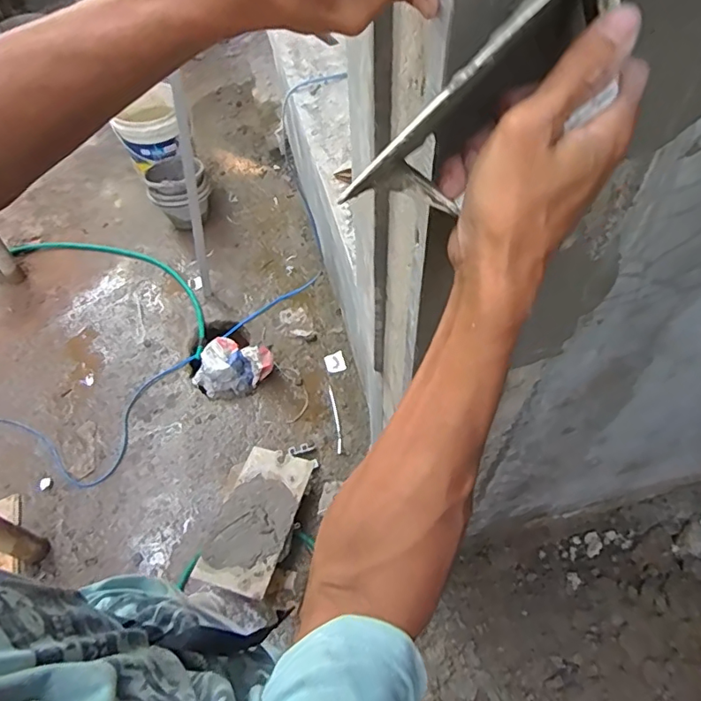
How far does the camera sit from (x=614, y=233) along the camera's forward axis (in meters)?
0.44

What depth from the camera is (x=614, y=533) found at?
1.35 metres

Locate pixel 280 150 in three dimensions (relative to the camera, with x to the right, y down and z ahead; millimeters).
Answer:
(-346, -989, 2518)

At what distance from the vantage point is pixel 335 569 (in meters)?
0.32

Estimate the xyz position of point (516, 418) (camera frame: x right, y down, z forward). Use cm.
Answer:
(23.8, 9.8, 73.0)

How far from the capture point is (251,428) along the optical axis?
5.499 ft

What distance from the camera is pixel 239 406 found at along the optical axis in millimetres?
1729

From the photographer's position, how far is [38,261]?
2120 mm

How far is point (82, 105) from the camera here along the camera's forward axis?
287 millimetres

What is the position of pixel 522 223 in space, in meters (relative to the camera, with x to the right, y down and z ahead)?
(0.081, -0.060, 0.238)

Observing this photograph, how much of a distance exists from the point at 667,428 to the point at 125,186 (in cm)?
241.7

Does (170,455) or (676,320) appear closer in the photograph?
(676,320)

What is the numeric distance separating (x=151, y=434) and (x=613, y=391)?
1.41 m

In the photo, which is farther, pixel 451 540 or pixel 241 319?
pixel 241 319

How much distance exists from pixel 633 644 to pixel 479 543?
0.42 meters

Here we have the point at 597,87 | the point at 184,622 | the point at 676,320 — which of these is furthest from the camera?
the point at 676,320

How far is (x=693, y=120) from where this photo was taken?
36.1cm

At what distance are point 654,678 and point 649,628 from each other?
108mm

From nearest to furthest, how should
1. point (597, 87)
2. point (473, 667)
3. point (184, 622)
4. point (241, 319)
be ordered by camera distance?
point (597, 87)
point (184, 622)
point (473, 667)
point (241, 319)

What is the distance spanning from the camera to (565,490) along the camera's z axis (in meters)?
1.11

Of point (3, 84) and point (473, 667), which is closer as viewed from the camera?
point (3, 84)

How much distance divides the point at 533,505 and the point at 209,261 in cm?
158.4

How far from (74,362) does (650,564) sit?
1909 millimetres
